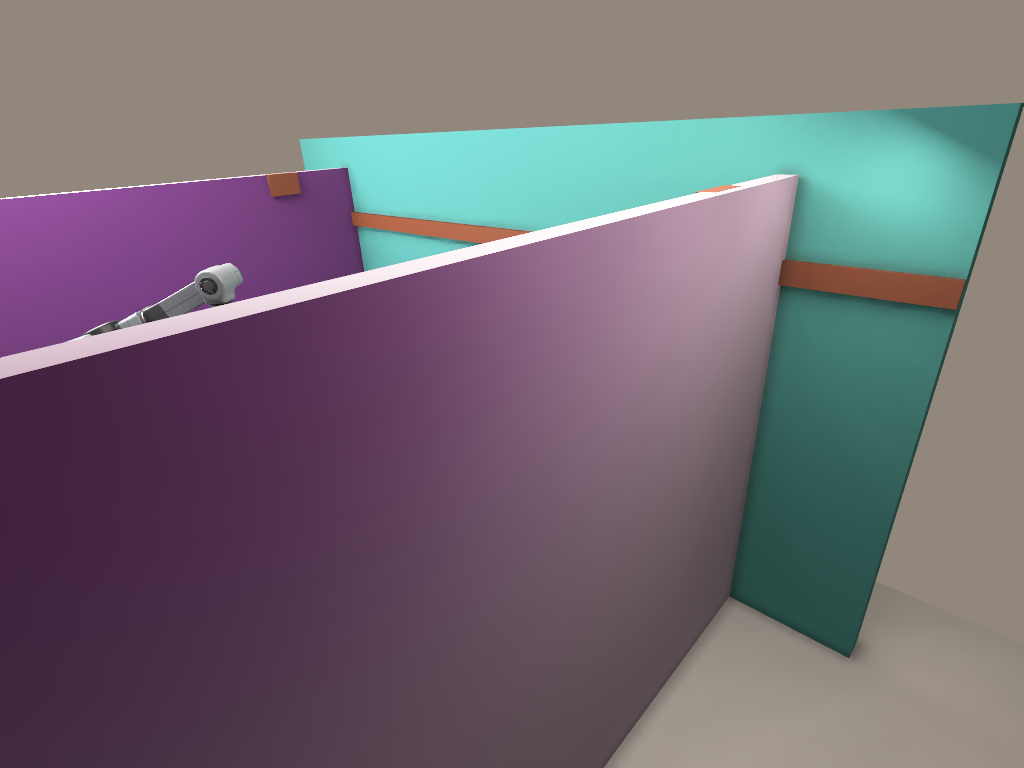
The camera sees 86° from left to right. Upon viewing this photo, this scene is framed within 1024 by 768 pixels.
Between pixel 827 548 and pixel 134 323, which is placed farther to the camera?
pixel 827 548

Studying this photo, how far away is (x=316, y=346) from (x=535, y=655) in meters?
0.837

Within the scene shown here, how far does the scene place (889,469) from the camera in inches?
62.45

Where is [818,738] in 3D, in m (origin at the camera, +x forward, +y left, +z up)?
(1.644, -0.920, -1.064)

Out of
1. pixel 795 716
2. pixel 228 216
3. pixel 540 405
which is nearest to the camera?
pixel 540 405

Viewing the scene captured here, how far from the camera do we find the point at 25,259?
6.926 feet

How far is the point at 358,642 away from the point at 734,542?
163.1 cm

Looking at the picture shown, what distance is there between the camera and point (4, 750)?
18.41 inches

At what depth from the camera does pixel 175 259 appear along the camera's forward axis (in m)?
2.479

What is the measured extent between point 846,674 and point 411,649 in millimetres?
1713

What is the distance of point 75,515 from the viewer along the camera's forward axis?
18.13 inches

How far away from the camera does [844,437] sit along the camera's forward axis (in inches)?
64.68

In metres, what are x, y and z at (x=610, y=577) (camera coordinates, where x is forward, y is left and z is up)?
(1.282, -0.231, -0.453)

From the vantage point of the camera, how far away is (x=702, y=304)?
1258mm

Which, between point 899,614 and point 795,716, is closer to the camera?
point 795,716

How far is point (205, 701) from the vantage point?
1.952 feet

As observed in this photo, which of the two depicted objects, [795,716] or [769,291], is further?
[795,716]

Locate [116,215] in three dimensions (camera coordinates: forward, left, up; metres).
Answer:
(2.281, 1.648, 0.702)

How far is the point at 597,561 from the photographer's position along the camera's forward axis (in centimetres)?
121.0

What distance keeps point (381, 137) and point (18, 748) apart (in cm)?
268.0

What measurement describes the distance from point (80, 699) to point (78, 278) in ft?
7.670

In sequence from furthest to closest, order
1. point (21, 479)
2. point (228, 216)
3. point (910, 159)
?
point (228, 216), point (910, 159), point (21, 479)

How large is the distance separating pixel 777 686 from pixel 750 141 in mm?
1710
